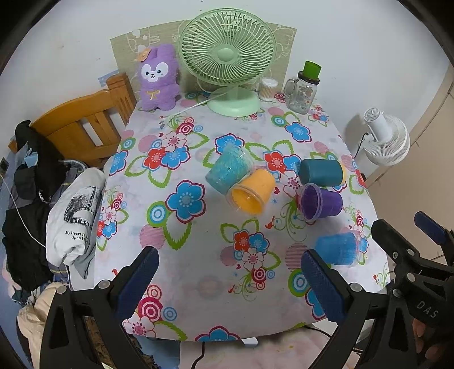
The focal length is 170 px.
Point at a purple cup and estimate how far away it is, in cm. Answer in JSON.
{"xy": [315, 203], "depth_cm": 31.5}
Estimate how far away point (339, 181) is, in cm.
34.9
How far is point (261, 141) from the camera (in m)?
0.440
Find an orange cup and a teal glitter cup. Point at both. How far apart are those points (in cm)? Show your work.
Orange cup: pixel (259, 187), depth ≈ 30.1 cm
Teal glitter cup: pixel (234, 164), depth ≈ 32.5 cm
Difference across the image ≈ 6.2 cm
Depth difference = 32.5 − 30.1 = 2.4 cm
Straight-line distance = √(difference across the image² + depth difference²) = √(6.2² + 2.4²) = 6.6 cm
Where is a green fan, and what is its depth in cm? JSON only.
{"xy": [227, 48], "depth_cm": 25.8}
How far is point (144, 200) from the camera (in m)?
0.352
